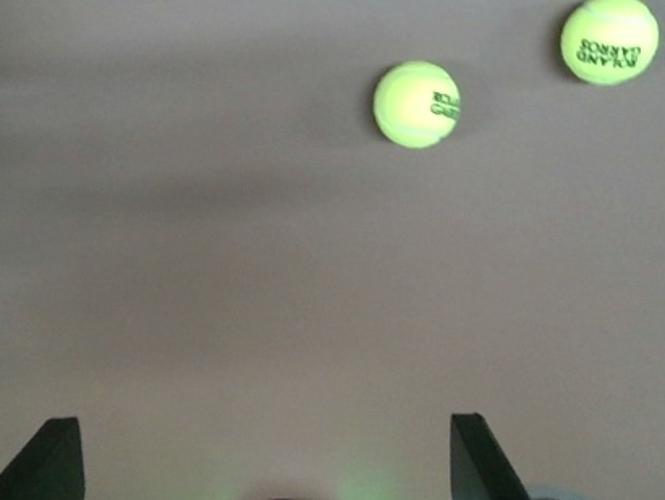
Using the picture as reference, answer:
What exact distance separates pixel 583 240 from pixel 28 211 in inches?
20.49

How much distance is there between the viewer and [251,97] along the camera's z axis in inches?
20.96

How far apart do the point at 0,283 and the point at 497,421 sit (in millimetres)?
527

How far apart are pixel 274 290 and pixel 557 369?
0.300 metres

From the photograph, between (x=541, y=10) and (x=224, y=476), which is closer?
(x=541, y=10)

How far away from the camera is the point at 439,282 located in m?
0.611

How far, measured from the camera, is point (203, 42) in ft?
1.679

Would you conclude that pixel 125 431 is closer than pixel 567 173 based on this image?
No

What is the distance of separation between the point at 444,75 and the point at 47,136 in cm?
34.9

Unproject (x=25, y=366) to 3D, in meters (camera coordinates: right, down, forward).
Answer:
(-0.320, 0.121, 0.647)

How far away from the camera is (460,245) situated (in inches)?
23.42

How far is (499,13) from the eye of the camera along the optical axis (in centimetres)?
50.7

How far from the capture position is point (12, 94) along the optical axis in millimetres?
526

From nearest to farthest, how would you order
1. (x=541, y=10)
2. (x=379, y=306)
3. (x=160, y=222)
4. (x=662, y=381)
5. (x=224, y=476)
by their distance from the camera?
(x=541, y=10), (x=160, y=222), (x=379, y=306), (x=662, y=381), (x=224, y=476)

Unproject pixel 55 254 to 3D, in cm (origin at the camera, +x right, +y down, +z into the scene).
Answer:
(-26.7, 0.5, 59.3)

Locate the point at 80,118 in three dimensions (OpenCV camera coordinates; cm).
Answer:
(-22.3, -11.6, 53.7)

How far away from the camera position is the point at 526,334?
25.10 inches

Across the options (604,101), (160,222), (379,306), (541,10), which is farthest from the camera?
(379,306)

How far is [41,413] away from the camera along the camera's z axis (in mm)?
673

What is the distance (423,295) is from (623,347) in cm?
21.2

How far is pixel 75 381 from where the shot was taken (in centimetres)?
65.5

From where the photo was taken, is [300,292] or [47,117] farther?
[300,292]

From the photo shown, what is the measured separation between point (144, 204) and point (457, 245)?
0.964 ft
